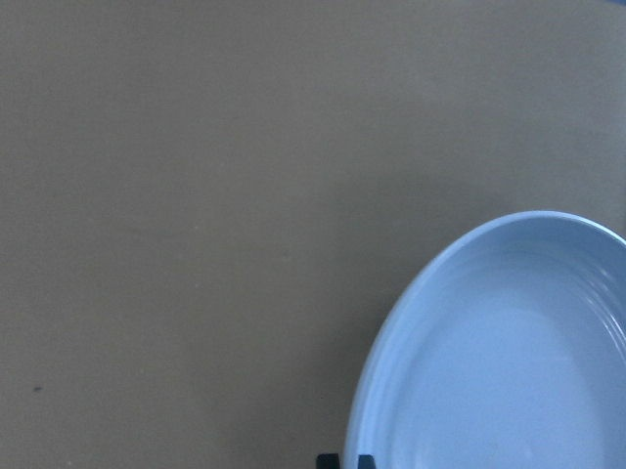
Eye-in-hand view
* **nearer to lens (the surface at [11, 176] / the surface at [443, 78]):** surface at [11, 176]
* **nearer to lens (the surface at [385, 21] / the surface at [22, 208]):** surface at [22, 208]
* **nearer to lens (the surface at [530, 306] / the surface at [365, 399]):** surface at [365, 399]
